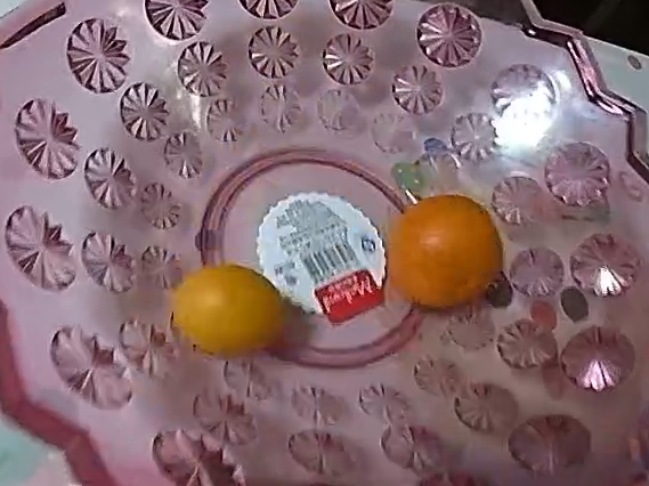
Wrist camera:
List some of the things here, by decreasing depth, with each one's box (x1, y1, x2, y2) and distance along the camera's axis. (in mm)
1. orange fruit: [386, 193, 503, 309], 240 mm
2. orange fruit: [172, 265, 285, 356], 231 mm

